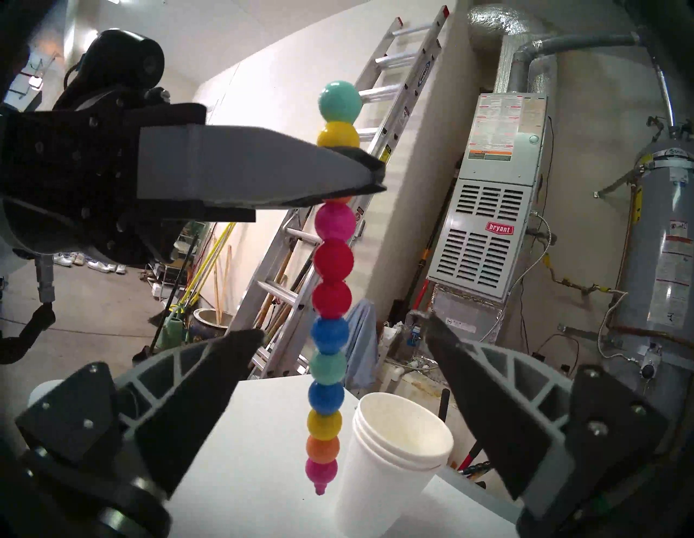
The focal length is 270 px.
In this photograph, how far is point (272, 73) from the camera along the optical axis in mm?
2558

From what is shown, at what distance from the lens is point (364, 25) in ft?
6.05

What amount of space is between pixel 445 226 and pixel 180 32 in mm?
4251

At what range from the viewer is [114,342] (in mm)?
1529

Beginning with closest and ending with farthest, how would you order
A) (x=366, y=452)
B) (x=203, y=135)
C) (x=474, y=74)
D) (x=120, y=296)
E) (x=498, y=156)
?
(x=203, y=135), (x=366, y=452), (x=498, y=156), (x=474, y=74), (x=120, y=296)

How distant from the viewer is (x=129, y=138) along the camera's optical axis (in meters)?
0.08

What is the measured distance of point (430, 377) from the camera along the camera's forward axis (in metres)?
1.29

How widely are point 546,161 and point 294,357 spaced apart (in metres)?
1.55

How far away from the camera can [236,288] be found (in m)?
2.12

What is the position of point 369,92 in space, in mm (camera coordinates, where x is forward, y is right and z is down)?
(1450, 158, -998)

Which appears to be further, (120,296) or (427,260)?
(120,296)

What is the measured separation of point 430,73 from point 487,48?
73.9cm

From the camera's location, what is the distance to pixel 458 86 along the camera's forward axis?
1594 mm

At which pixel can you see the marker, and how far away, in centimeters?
[331, 263], 10.5 centimeters

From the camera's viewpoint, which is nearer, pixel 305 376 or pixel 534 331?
pixel 305 376

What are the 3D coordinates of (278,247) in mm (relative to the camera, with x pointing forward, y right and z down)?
(1375, -340, -91)

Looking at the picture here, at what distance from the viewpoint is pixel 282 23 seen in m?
2.43

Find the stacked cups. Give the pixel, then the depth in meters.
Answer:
(394, 451), 0.178 meters

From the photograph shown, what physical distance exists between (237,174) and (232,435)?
31.8 cm
